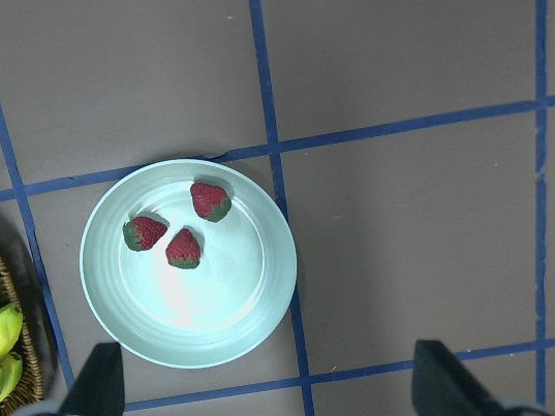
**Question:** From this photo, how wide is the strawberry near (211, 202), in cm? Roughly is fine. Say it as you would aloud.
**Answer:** three centimetres

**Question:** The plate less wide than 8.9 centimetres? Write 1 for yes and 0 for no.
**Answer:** 0

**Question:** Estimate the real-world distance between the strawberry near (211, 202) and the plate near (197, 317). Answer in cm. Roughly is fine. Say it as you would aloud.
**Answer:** thirteen centimetres

